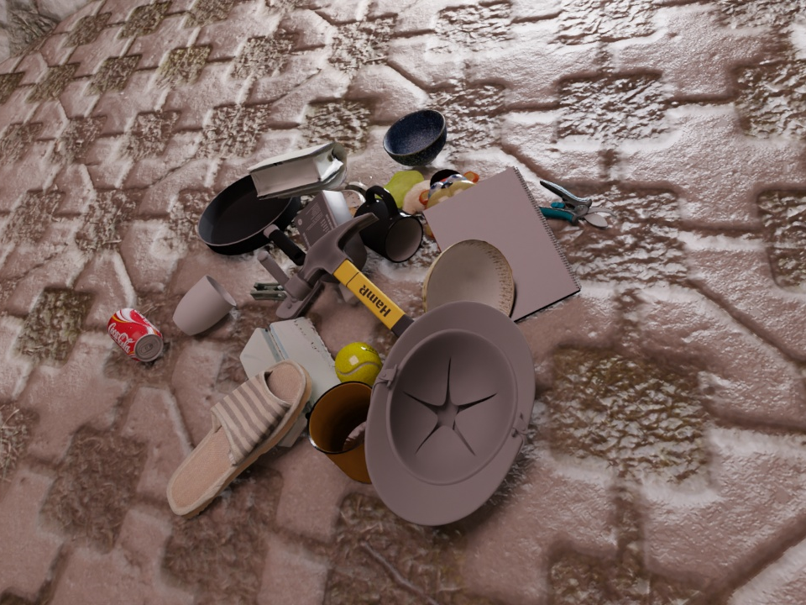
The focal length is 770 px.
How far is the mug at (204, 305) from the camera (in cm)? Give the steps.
Opposite edges: (179, 329), (223, 287)
Real size ≈ 10.3 cm
Size in the image = √((223 − 179)² + (329 − 287)²) = 61 px
Depth = focal length × real size ÷ size in the image = 770 × 10.3 ÷ 61 = 130.0 cm
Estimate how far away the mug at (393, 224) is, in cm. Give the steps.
Opposite edges: (363, 194), (421, 245)
Real size ≈ 12.0 cm
Size in the image = √((421 − 363)² + (245 − 194)²) = 77 px
Depth = focal length × real size ÷ size in the image = 770 × 12.0 ÷ 77 = 120.0 cm
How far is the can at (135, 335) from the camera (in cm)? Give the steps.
Opposite edges: (114, 313), (158, 357)
Real size ≈ 10.7 cm
Size in the image = √((158 − 114)² + (357 − 313)²) = 62 px
Depth = focal length × real size ÷ size in the image = 770 × 10.7 ÷ 62 = 132.9 cm
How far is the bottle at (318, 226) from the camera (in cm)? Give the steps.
Opposite edges: (310, 200), (357, 301)
Real size ≈ 17.4 cm
Size in the image = √((357 − 310)² + (301 − 200)²) = 111 px
Depth = focal length × real size ÷ size in the image = 770 × 17.4 ÷ 111 = 120.7 cm
